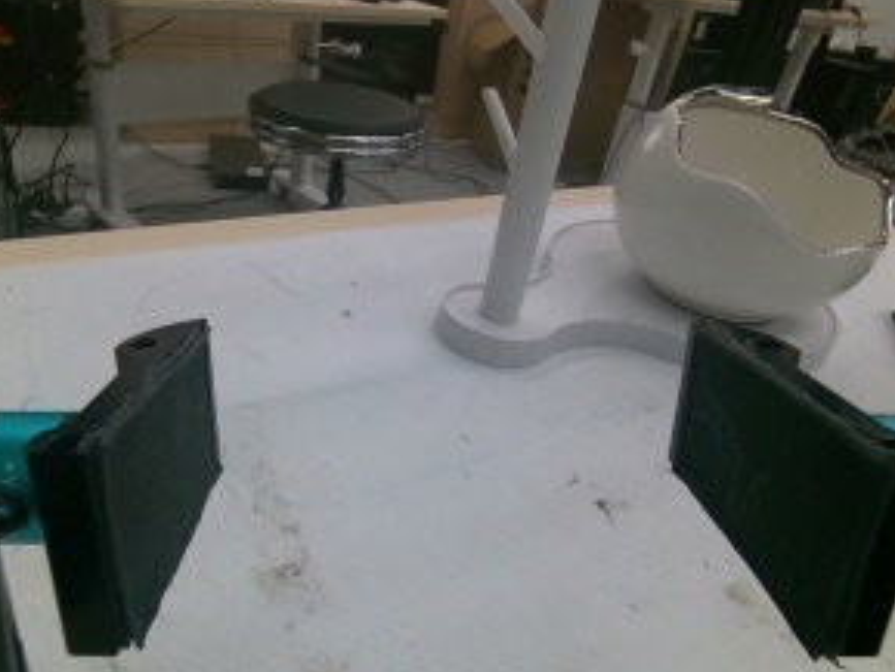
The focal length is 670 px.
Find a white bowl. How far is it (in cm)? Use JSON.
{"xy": [754, 218], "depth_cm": 30.6}
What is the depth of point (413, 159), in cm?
267.0
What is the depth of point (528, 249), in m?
0.310
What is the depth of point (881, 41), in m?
3.544
